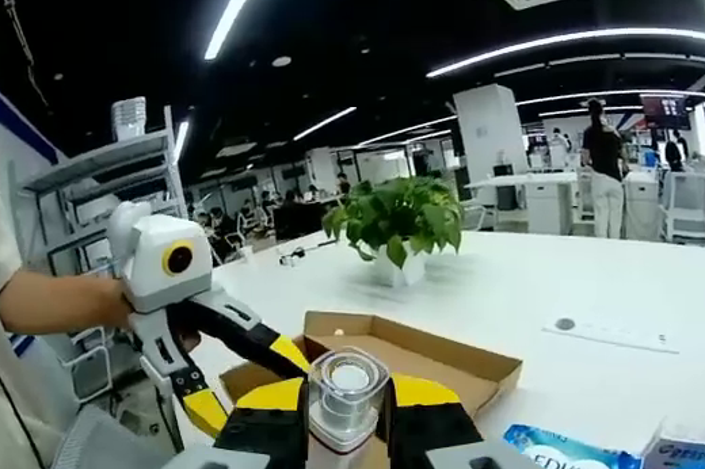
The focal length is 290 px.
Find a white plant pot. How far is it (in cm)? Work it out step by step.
Position in the image: (389, 275)
Edge pixels: (374, 269), (425, 260)
Apparent size = sqrt((425 - 374)**2 + (269 - 260)**2) = 52 px
True size ~ 14.4 cm
Depth = focal length * true size / apparent size = 290 * 14.4 / 52 = 80.3 cm
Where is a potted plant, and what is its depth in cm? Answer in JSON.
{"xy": [395, 221], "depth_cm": 67.2}
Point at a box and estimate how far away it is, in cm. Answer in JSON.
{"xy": [479, 374], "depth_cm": 35.0}
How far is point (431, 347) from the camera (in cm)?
42.5
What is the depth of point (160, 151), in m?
2.098
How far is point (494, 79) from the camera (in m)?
4.287
